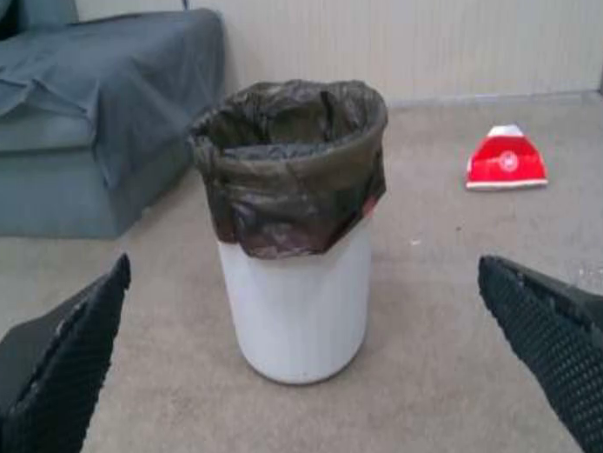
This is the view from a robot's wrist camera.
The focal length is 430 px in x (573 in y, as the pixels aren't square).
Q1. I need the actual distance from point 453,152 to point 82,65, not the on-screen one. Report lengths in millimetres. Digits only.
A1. 896

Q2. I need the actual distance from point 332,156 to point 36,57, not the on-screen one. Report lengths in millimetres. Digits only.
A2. 840

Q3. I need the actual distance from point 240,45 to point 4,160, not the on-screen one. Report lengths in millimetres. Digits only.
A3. 880

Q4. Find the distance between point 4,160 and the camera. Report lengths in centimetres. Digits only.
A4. 95.7

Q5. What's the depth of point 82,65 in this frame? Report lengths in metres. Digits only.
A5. 0.829

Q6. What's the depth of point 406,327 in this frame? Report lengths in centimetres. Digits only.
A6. 64.0

